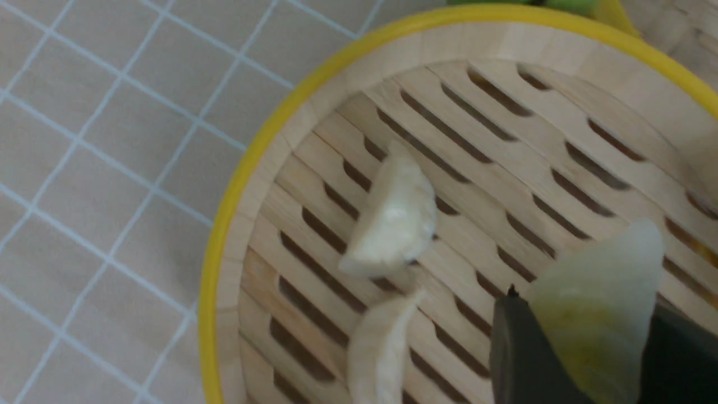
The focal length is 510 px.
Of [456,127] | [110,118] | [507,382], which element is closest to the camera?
[507,382]

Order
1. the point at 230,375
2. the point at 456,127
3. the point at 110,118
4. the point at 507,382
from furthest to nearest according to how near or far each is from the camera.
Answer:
the point at 110,118, the point at 456,127, the point at 230,375, the point at 507,382

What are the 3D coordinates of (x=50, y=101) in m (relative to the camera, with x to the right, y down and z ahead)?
(-0.172, -0.059, 0.275)

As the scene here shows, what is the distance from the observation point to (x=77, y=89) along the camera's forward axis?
0.275 m

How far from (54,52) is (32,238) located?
0.103 metres

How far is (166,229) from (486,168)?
0.161m

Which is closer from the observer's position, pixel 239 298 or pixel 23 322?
pixel 239 298

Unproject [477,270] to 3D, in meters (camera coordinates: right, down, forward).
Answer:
(0.045, 0.025, 0.212)

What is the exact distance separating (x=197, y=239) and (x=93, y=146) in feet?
0.254

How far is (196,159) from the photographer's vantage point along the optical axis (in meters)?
0.264

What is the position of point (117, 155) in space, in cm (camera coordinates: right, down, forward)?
(-13.2, -2.9, 26.7)

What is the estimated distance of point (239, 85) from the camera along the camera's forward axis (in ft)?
0.887

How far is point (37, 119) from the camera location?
27.4 cm

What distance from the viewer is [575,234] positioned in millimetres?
212

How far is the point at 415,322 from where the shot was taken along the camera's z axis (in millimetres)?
211

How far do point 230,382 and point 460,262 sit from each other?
102mm

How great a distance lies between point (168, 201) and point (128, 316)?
6.0cm

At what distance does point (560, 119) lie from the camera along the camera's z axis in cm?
22.1

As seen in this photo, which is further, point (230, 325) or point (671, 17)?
point (671, 17)

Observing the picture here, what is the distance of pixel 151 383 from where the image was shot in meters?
0.245

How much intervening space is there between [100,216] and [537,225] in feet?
0.700

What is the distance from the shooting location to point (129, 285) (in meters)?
0.254
